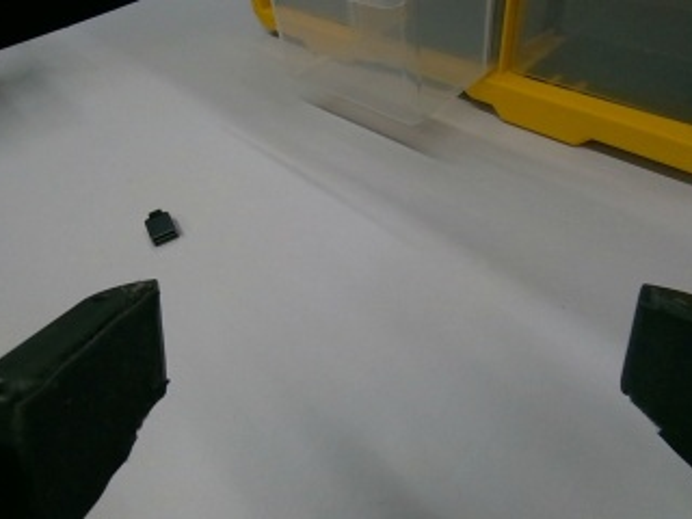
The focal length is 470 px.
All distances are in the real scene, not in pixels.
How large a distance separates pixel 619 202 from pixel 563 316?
0.08m

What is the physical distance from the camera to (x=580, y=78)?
26.3cm

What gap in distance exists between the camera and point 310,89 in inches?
14.09

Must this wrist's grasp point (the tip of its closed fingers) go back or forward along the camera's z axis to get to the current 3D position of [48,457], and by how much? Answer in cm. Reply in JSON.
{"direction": "back", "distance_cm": 5.4}

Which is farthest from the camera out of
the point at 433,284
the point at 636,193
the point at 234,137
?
the point at 234,137

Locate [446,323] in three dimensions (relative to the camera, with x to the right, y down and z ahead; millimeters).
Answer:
(43, 27, 202)

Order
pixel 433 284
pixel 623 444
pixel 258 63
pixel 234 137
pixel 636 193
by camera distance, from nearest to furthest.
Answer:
pixel 623 444, pixel 433 284, pixel 636 193, pixel 234 137, pixel 258 63

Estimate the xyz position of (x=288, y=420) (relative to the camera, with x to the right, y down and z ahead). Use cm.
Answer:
(-2.2, 6.2, 18.1)

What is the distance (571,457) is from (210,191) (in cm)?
23.2

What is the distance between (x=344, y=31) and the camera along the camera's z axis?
258 mm

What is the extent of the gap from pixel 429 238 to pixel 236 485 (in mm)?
140

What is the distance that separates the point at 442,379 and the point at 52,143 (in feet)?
1.11

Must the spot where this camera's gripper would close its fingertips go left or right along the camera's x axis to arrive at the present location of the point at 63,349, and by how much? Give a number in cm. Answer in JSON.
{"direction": "left", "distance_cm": 4.7}

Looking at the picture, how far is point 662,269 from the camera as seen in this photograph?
20.5 centimetres

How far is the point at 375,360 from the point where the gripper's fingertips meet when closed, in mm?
89

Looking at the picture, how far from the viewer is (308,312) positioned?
0.705 feet

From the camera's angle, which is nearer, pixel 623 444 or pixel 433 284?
pixel 623 444

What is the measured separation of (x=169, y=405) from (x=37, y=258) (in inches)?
5.54

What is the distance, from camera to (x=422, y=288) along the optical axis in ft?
0.71

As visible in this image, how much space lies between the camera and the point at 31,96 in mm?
421

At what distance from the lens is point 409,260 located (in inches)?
8.98

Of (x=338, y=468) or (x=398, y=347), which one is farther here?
(x=398, y=347)

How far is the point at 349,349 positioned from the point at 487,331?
5.8 cm

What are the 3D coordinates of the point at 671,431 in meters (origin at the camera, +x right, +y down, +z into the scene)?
(0.056, 0.030, 0.081)

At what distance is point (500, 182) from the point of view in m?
0.26

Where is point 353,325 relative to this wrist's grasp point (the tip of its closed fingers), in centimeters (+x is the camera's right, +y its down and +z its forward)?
(-0.5, 2.2, 9.4)

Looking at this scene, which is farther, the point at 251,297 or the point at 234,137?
the point at 234,137
